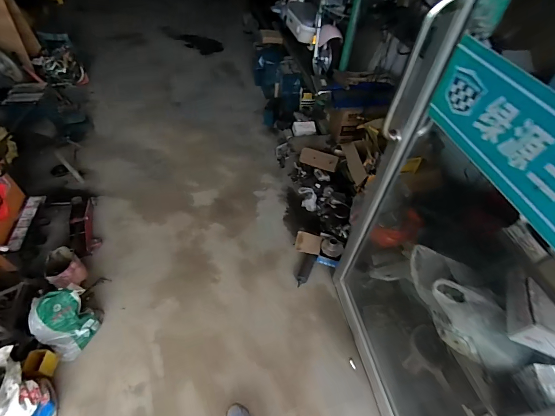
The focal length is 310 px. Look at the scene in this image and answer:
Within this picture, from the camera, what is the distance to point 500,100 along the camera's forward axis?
0.559 meters

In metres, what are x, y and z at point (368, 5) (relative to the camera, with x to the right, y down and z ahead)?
(0.430, -0.955, 1.439)

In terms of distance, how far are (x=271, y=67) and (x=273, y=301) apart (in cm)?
159.2

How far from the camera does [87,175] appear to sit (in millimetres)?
1806

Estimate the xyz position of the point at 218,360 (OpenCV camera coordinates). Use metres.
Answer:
(-0.249, 0.638, 1.278)

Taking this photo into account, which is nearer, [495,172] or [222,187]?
[495,172]

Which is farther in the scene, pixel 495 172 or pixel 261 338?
pixel 261 338

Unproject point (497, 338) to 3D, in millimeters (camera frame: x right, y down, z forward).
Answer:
(579, 344, 803)

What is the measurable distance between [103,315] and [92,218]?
1.828 feet

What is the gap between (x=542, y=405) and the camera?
74.1 centimetres

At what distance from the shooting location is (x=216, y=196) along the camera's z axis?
1.795m

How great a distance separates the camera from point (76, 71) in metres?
2.136

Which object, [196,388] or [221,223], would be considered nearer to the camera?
[196,388]

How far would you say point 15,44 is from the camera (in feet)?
6.609

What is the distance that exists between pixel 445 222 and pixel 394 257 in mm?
253

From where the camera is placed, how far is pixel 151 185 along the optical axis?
5.840 feet

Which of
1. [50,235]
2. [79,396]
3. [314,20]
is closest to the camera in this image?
[79,396]

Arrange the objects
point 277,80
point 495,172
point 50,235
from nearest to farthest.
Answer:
point 495,172 → point 50,235 → point 277,80

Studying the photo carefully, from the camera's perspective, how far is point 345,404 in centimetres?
118.0

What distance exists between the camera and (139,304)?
1.373 meters

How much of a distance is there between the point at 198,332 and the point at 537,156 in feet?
4.289

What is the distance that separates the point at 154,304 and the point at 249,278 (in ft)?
1.470

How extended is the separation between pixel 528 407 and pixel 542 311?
26.8cm
